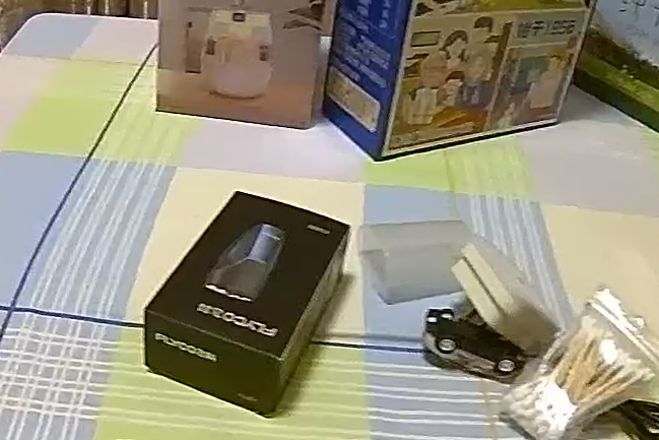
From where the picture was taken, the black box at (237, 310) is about 39 cm away.
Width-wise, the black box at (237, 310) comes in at 8 cm.
